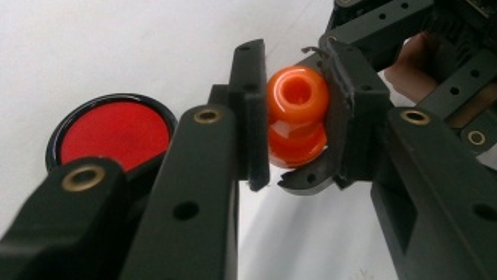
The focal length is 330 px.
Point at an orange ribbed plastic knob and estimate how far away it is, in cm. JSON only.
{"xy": [295, 86], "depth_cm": 10.1}
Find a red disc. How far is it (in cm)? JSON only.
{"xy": [119, 133], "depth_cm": 18.2}
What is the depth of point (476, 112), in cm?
11.7
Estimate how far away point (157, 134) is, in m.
0.185
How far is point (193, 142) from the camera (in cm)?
6.5
